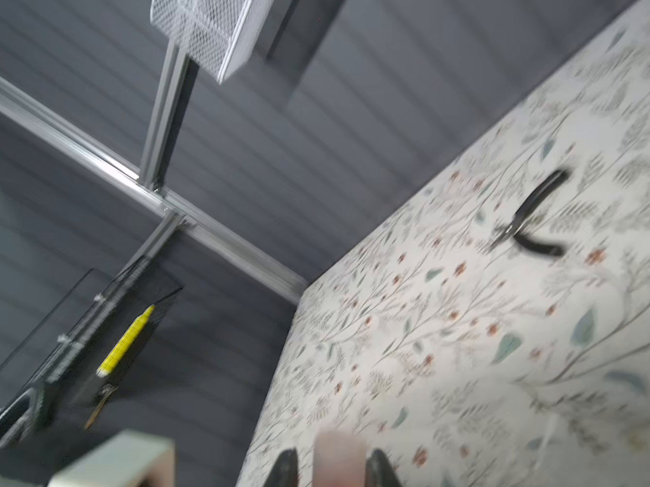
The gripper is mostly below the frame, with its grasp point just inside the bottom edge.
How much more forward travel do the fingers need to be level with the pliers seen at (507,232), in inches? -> roughly 10.5 in
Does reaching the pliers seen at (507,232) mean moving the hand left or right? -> right
